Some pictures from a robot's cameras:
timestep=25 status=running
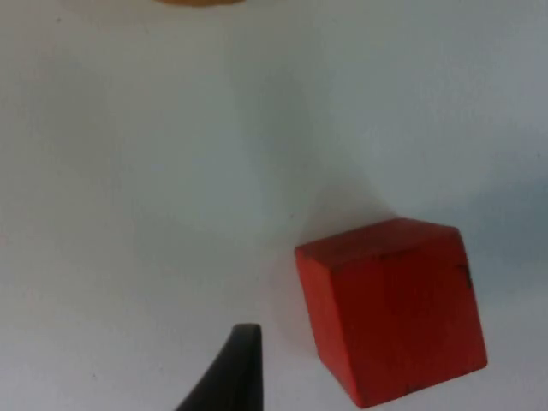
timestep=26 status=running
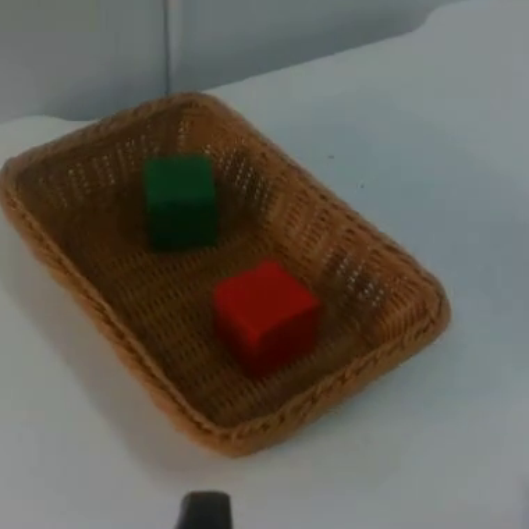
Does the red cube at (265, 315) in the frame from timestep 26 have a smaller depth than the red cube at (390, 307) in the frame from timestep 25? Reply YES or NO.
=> NO
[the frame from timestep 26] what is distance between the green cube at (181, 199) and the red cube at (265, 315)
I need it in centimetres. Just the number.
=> 11.6
